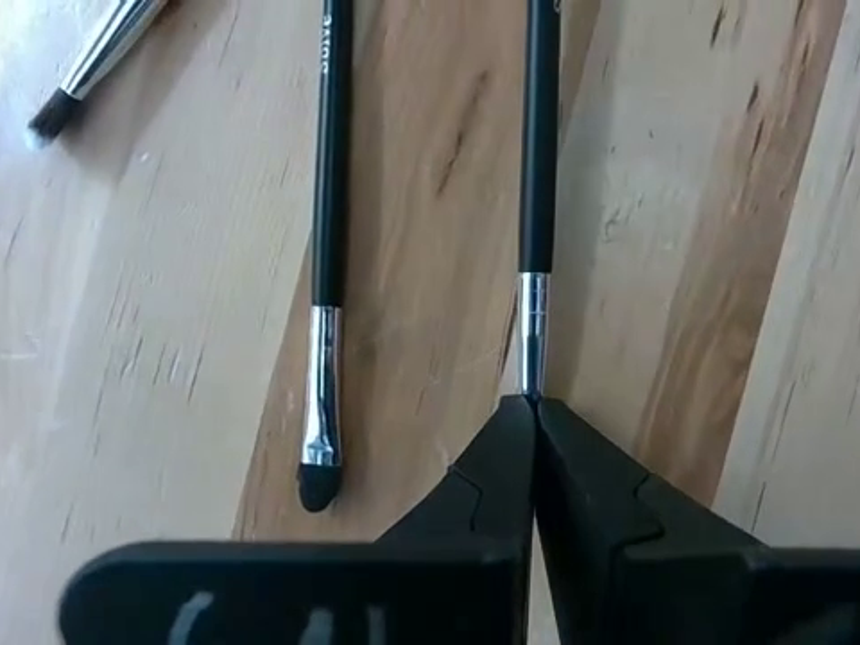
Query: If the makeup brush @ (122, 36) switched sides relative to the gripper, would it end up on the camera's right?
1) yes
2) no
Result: 1
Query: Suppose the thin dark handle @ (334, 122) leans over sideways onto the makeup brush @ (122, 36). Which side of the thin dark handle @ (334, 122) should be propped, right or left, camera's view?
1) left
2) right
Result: 1
